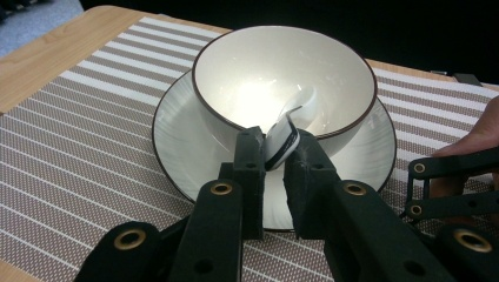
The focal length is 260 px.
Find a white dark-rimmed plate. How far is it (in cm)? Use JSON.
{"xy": [191, 154], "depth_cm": 19.2}
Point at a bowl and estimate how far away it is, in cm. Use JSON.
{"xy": [257, 67], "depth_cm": 19.7}
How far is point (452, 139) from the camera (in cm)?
22.4
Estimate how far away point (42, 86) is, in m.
0.26
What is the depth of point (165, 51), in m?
0.30
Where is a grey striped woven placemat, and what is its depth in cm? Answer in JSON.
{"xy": [84, 181], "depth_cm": 19.0}
